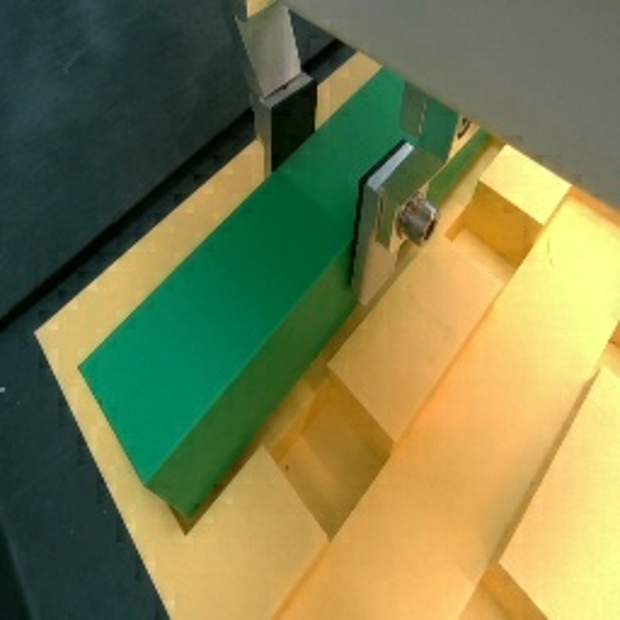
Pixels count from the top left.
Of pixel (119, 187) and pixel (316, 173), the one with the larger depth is pixel (119, 187).
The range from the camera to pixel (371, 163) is five inches.
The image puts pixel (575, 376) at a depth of six inches.
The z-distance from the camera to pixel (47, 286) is nine inches.
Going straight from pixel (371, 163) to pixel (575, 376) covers four inches.
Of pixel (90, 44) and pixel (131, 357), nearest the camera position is pixel (131, 357).
